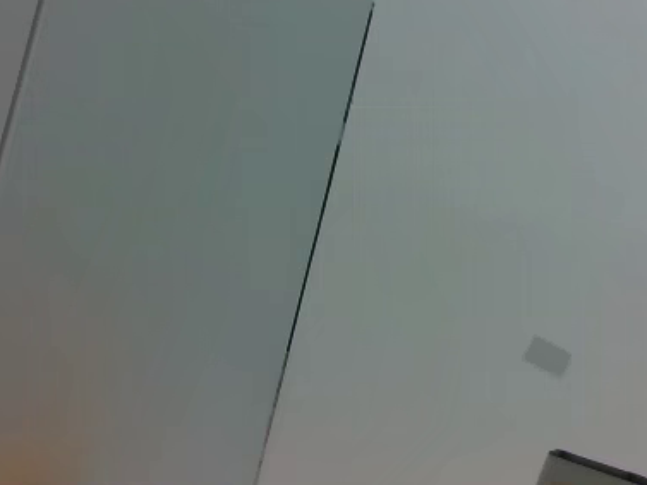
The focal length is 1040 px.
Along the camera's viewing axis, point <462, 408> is 81 cm out.
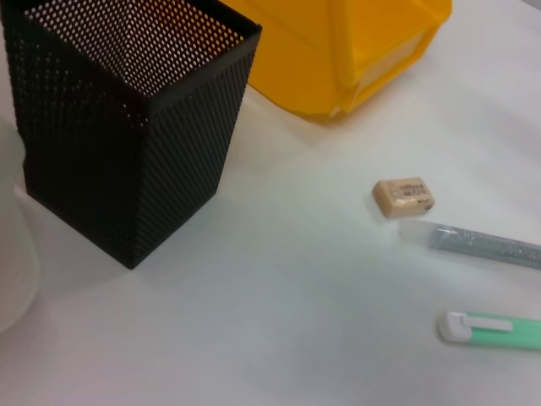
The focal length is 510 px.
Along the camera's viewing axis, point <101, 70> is 18 cm out.
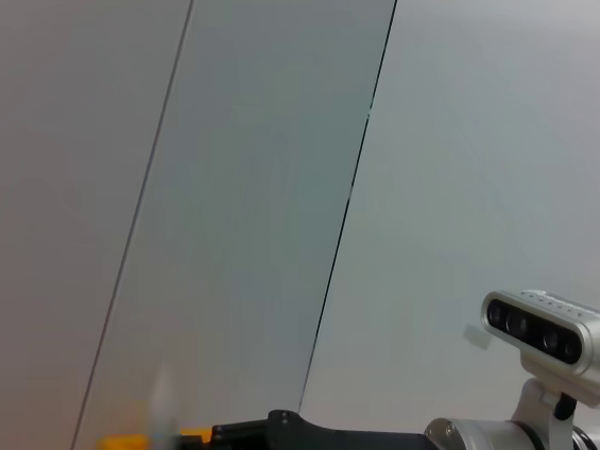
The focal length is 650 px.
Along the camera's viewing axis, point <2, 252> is 40 cm out.
